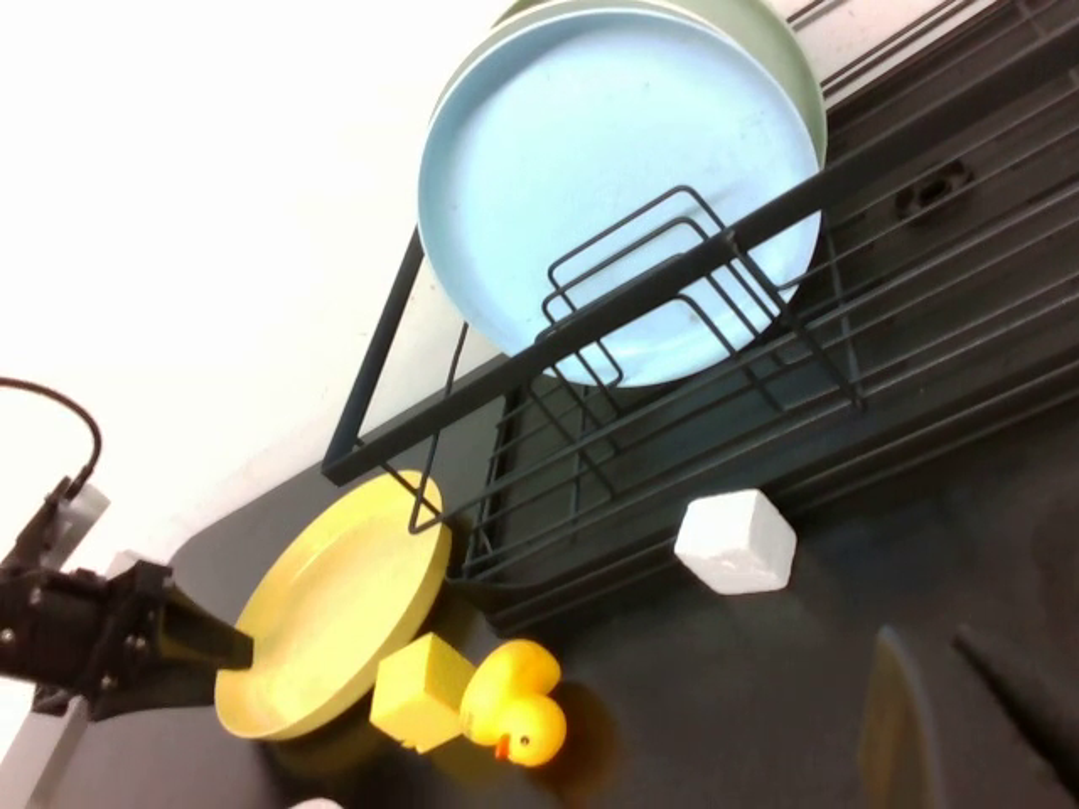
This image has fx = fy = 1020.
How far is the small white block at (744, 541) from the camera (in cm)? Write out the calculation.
Actual size ≈ 4.9 cm
Opposite edges: (674, 548), (795, 536)
Size in the image = √((795 − 674)² + (548 − 536)²) = 122 px
Depth = focal length × actual size / size in the image = 1020 × 4.9 / 122 = 41.0 cm
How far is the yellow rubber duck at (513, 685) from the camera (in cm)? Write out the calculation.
Actual size ≈ 5.1 cm
Opposite edges: (513, 641), (513, 760)
Size in the image = 760 − 641 = 119 px
Depth = focal length × actual size / size in the image = 1020 × 5.1 / 119 = 43.7 cm
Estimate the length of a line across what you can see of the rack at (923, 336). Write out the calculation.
Actual size ≈ 16.3 cm
Opposite edges: (680, 185), (808, 510)
Size in the image = √((808 − 680)² + (510 − 185)²) = 349 px
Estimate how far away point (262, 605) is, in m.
0.659
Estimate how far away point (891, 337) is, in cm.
43.7
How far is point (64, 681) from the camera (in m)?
0.544
